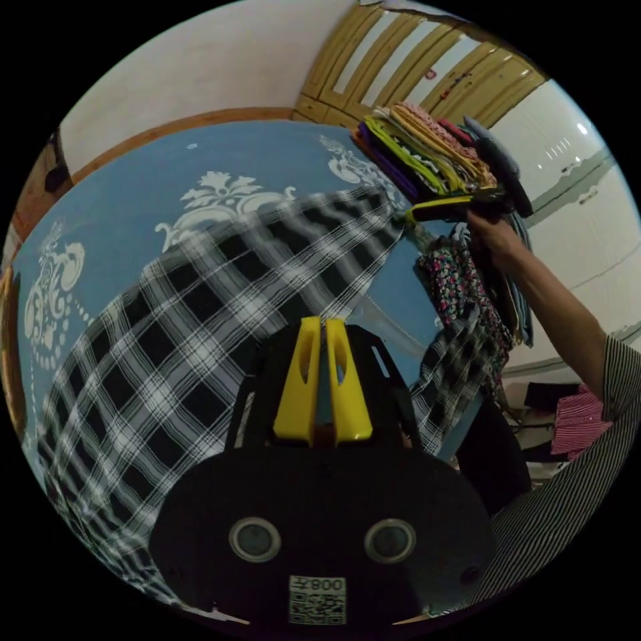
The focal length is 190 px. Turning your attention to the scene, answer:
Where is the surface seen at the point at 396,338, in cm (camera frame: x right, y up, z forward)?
(13.2, -2.2, 32.4)

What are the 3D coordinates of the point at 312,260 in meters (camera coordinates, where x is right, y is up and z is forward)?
(-0.018, 0.109, 0.299)

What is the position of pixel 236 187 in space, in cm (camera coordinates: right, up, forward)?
(-17.0, 27.0, 28.7)

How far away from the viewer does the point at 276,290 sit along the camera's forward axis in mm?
265

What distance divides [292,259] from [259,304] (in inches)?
3.62

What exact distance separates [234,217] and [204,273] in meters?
0.119

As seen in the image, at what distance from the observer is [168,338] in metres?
0.195

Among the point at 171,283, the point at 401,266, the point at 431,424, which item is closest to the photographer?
the point at 171,283

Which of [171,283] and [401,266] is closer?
[171,283]

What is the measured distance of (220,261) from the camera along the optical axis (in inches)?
9.67

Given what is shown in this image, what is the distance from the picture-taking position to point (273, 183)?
1.055ft

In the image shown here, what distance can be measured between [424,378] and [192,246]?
45.4 centimetres

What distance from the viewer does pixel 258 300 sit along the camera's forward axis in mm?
253

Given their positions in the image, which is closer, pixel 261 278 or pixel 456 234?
pixel 261 278

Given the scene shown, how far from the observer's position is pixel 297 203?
1.076ft

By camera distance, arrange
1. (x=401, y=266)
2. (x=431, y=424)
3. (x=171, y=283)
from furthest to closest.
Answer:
1. (x=401, y=266)
2. (x=431, y=424)
3. (x=171, y=283)

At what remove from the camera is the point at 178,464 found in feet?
0.510

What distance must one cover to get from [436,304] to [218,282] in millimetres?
432

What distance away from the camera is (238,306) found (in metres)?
0.242

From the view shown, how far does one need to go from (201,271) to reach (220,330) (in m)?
0.094

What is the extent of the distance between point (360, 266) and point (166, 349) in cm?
33.7

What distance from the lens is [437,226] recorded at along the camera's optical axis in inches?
20.93

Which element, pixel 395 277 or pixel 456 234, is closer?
pixel 395 277
